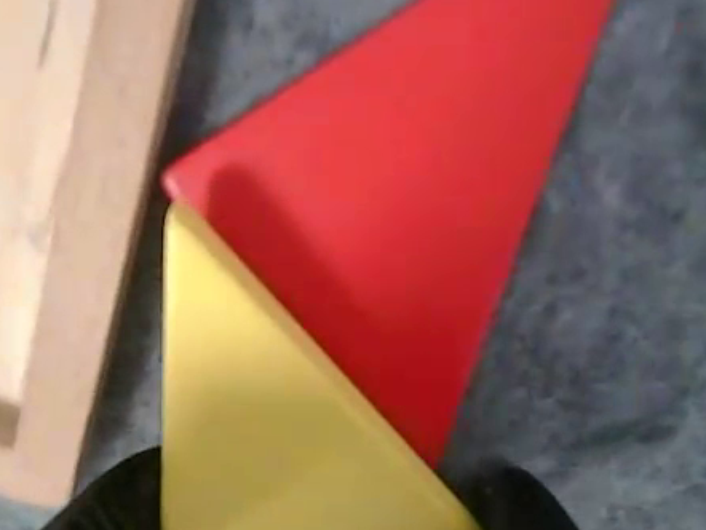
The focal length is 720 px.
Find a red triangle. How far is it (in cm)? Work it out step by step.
Position in the image: (376, 190)
Endpoints: (251, 113), (528, 217)
Size in the image = √((528 - 251)² + (217 - 113)²) = 296 px
Actual size ≈ 4.0 cm
Distance from the camera = focal length × actual size / size in the image = 720 × 4.0 / 296 = 9.7 cm
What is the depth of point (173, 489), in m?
0.107
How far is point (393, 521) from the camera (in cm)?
10.9
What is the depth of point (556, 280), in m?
0.108
